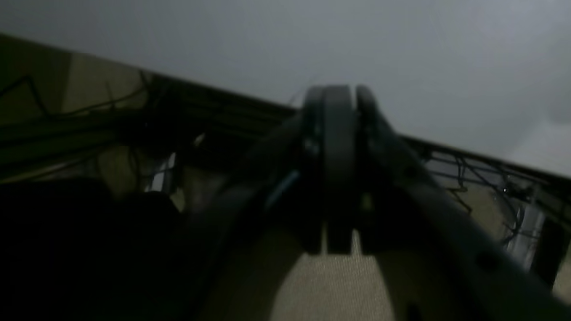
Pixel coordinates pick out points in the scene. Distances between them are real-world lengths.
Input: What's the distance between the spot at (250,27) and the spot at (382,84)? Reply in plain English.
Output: Measured in 3D, the distance from the spot at (250,27) to the spot at (382,84) is 5.7 cm.
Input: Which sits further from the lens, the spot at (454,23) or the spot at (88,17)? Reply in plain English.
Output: Between the spot at (88,17) and the spot at (454,23), the more distant from the lens is the spot at (88,17).
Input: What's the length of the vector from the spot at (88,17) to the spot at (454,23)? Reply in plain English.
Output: The 3D distance between the spot at (88,17) and the spot at (454,23) comes to 14.7 cm.
